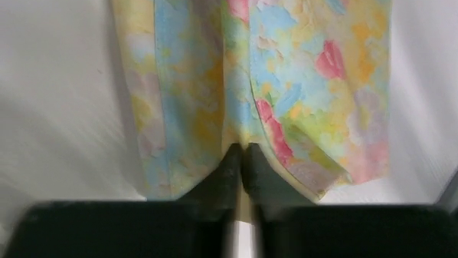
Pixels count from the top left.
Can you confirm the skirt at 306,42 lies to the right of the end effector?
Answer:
Yes
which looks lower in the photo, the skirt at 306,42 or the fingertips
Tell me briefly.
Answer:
In the photo, the fingertips appear lower than the skirt at 306,42.
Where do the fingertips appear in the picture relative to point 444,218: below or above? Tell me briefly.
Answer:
In the picture, the fingertips are above point 444,218.
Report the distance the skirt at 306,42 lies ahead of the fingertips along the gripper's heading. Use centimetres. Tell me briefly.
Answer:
The approach depth from the fingertips to the skirt at 306,42 is about 9.4 cm.
